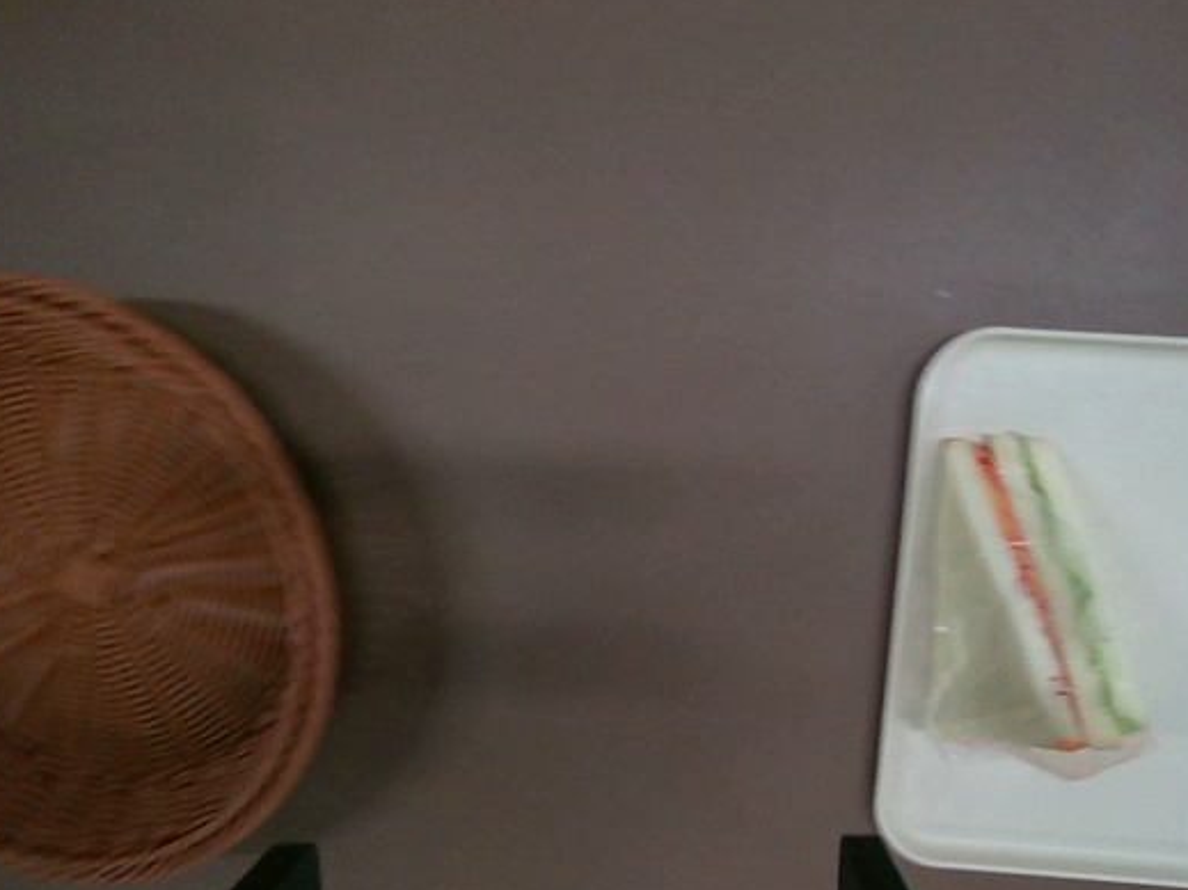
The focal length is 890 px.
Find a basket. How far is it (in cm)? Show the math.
Pixel: (154, 616)
Endpoints: (153, 323), (153, 877)
Span in pixels = 877 − 323 = 554 px
Physical span ≈ 26.0 cm
Depth = focal length × physical span / span in pixels = 890 × 26.0 / 554 = 41.8 cm
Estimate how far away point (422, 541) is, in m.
0.437
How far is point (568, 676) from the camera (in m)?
0.447
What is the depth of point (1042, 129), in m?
0.376
